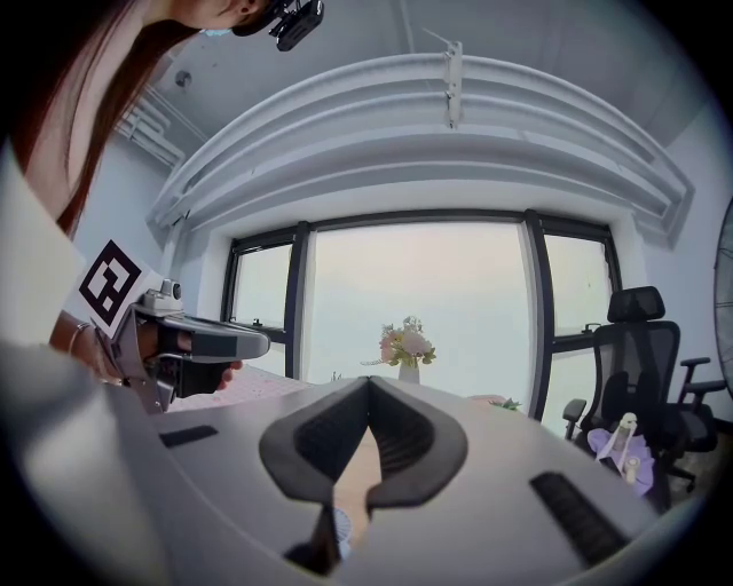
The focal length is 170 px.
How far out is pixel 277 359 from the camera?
4.056 ft

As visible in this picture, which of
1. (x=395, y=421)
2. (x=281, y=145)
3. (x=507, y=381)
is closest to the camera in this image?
(x=395, y=421)

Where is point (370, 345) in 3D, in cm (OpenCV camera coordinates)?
(0.3, 34.4, 112.4)

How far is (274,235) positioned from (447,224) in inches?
56.46

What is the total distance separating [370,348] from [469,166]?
4.155 feet

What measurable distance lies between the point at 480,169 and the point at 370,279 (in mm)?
960

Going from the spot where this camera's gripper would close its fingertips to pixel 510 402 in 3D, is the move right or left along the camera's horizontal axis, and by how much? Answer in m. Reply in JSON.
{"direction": "right", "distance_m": 0.429}

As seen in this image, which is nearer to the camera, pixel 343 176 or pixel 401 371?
pixel 401 371

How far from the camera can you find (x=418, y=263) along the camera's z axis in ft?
3.659

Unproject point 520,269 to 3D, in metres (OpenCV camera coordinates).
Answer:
(1.002, -0.159, 0.935)

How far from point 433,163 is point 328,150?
2.074ft

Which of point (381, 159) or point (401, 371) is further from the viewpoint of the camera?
point (381, 159)

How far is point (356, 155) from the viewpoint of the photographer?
903mm

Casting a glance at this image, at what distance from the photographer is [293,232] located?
1342 millimetres

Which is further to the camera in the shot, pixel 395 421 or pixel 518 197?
pixel 518 197

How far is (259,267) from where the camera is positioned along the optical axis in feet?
4.746

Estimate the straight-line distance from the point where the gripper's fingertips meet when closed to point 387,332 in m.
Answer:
0.456

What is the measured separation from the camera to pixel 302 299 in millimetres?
1268

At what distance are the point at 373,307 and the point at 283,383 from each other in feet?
2.304

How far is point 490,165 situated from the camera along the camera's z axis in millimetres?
740

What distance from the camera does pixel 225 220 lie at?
4.124 ft

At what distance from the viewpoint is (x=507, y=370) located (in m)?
0.868

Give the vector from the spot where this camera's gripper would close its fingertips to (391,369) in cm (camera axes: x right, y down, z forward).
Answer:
(14.3, 43.8, 95.8)

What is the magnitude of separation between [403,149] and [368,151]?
0.214 metres

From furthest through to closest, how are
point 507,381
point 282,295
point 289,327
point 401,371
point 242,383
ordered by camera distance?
point 282,295, point 289,327, point 507,381, point 242,383, point 401,371

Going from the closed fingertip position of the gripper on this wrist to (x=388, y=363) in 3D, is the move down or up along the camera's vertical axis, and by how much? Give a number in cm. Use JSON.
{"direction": "down", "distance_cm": 17.2}

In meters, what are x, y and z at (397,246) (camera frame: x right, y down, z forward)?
(0.194, -0.325, 1.169)
